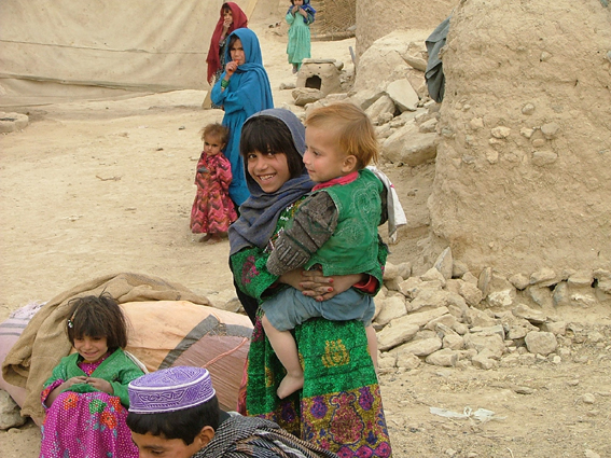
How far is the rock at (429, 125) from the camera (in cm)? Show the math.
Endpoints: (419, 125), (436, 125)
Real size ≈ 15.9 cm
Apparent size = 436 - 419 = 17 px
Focal length ≈ 750 px
Distance = focal length · real size / apparent size = 750 · 15.9 / 17 = 701.5 cm
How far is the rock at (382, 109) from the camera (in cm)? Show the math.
Endpoints: (369, 118), (392, 101)
Real size ≈ 30.6 cm
Apparent size = √((392 - 369)² + (118 - 101)²) = 29 px
Distance = focal length · real size / apparent size = 750 · 30.6 / 29 = 791.4 cm
